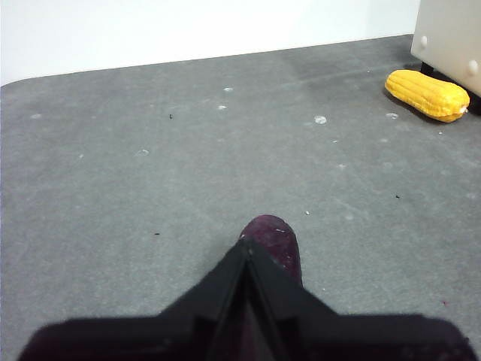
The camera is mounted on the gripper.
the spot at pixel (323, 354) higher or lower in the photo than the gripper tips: Lower
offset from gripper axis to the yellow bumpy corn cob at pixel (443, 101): Right: 22.6 centimeters and up: 1.9 centimeters
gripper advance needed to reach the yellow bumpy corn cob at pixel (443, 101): 29.7 centimeters
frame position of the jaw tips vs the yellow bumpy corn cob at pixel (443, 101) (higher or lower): Lower
